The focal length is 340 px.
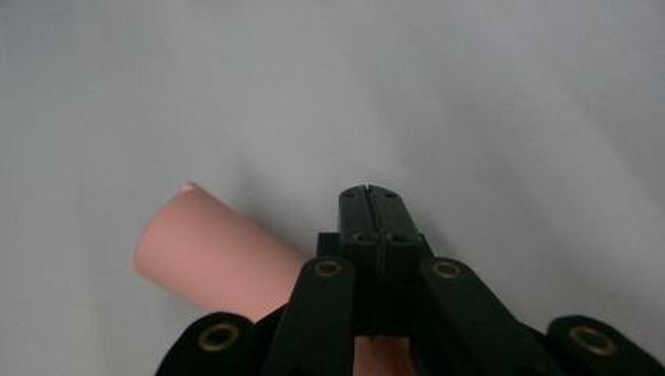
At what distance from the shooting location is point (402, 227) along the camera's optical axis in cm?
7.8

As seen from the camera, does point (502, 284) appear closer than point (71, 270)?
Yes

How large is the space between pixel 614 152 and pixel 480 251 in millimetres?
60

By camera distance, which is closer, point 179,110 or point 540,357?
point 540,357

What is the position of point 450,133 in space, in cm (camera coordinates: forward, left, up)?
(13.0, -4.5, 2.1)

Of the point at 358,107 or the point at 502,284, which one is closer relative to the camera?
the point at 502,284

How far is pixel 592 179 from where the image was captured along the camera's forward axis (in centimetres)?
11.8

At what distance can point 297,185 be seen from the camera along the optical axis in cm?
13.2

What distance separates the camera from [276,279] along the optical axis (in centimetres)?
8.5

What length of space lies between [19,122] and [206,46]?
3.69 inches

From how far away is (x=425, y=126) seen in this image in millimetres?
132

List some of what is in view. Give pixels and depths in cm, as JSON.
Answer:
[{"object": "handle stub", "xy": [204, 254], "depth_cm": 10.4}]

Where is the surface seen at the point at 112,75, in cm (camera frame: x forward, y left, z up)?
(15.9, 10.3, 5.2)

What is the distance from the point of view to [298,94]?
0.470 ft

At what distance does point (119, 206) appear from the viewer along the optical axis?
0.138 meters

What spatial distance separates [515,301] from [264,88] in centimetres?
12.5

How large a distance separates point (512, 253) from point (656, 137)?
6.7 cm

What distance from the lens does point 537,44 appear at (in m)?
0.136
